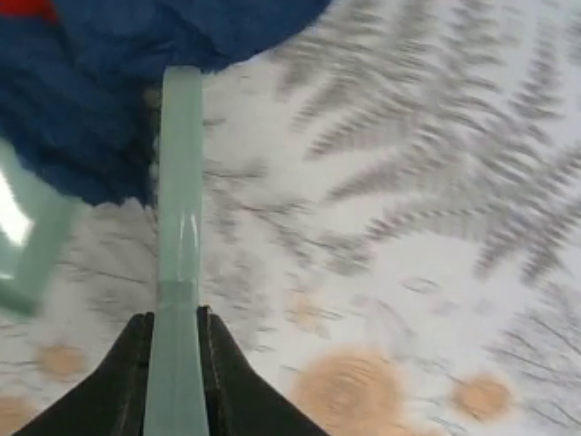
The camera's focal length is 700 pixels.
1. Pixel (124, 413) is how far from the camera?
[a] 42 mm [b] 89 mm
b
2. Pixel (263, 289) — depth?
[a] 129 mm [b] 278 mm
b
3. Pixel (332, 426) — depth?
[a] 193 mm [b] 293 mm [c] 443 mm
b
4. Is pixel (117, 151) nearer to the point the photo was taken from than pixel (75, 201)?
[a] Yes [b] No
a
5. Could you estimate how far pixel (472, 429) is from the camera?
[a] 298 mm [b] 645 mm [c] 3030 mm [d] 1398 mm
a
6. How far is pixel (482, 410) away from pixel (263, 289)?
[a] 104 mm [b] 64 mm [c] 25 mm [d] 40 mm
a
